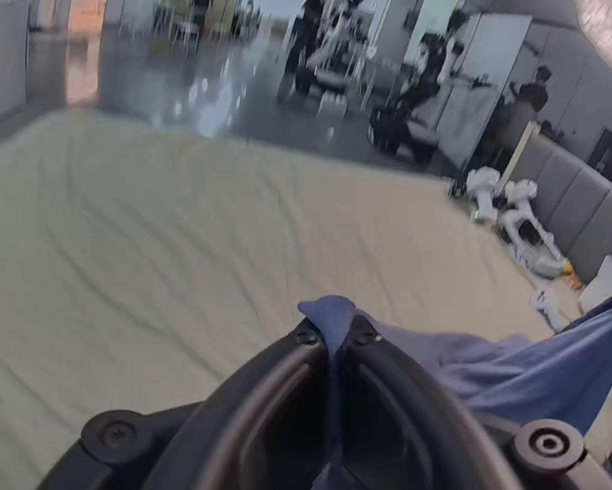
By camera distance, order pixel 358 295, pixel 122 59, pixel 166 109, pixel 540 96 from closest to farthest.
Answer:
1. pixel 358 295
2. pixel 166 109
3. pixel 540 96
4. pixel 122 59

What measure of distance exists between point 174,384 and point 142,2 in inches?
283.30

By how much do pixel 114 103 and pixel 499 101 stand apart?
3.556 metres

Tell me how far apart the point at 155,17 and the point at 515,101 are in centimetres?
683.7

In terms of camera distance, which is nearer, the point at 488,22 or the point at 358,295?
the point at 358,295

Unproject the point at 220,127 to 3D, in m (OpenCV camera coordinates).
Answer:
(-0.700, -0.907, 2.228)

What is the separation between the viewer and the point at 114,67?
2.855 m

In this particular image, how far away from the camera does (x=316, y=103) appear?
352.6 cm

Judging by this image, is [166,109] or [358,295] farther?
[166,109]

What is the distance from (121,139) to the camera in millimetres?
773

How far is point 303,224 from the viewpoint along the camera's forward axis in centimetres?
71.2

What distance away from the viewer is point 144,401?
1.092ft

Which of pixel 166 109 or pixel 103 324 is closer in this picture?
pixel 103 324

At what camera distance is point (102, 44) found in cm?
362.0

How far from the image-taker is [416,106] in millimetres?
2534

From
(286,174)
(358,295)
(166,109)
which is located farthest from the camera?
(166,109)

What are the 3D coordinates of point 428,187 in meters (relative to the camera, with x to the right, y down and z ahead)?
(0.475, -0.213, 1.091)

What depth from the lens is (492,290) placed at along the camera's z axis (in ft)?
2.250

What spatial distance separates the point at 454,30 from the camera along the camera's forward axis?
2.035 meters

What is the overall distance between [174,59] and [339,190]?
4323 millimetres

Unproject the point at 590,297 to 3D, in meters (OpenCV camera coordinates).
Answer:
(0.884, 0.219, 0.666)

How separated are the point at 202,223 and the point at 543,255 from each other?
100.2 cm

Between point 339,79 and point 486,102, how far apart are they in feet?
6.450
